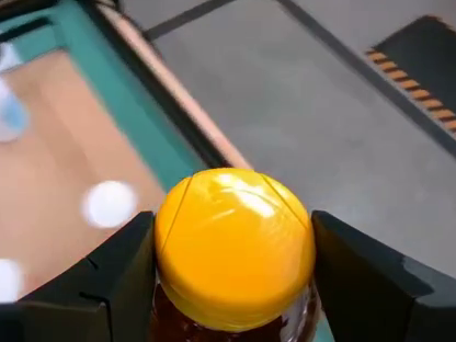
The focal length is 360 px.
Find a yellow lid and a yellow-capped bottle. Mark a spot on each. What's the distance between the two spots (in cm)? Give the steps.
Yellow lid: at (234, 231), depth: about 9.3 cm
Yellow-capped bottle: at (236, 310), depth: about 8.6 cm
Offset in the image plane: about 1.8 cm
Depth offset = 9.3 - 8.6 = 0.7 cm
Straight-line distance = sqrt(offset in the image plane^2 + depth offset^2) = sqrt(1.8^2 + 0.7^2) = 1.9 cm
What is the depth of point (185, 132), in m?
0.446
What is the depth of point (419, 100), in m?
1.517
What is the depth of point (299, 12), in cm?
174.8
